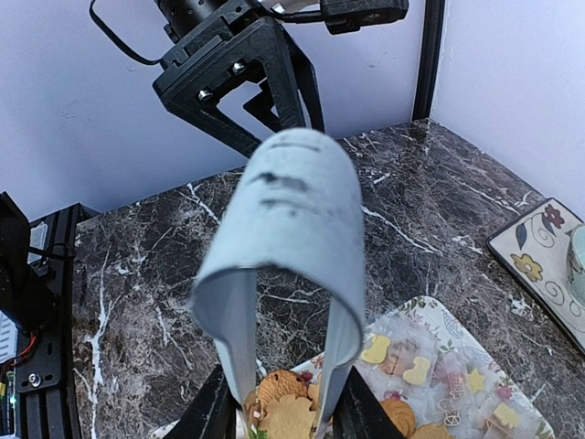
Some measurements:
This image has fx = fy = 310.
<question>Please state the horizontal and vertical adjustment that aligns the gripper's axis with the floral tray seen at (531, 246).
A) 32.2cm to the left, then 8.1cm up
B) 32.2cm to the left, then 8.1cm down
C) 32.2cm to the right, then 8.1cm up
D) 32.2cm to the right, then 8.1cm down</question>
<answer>D)</answer>
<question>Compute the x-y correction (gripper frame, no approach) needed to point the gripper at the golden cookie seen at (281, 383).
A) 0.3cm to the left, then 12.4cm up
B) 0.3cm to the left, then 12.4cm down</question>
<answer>B)</answer>
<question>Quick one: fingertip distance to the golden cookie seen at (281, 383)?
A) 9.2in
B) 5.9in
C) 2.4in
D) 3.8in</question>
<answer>B)</answer>
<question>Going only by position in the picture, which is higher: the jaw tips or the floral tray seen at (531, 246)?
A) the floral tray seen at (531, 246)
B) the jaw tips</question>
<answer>A)</answer>
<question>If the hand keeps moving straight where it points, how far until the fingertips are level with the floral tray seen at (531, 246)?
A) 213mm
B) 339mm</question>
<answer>A)</answer>
